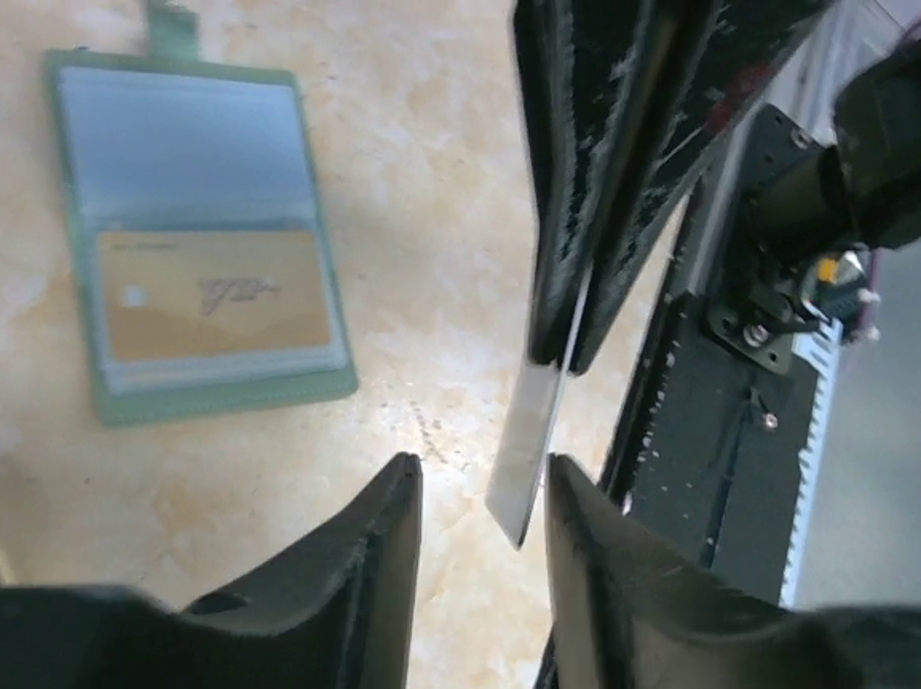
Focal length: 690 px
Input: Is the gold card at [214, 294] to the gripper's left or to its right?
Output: Left!
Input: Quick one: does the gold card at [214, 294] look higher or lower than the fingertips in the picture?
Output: The gold card at [214, 294] is higher in the picture.
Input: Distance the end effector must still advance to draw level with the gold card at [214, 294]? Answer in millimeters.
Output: About 126mm along the axis.
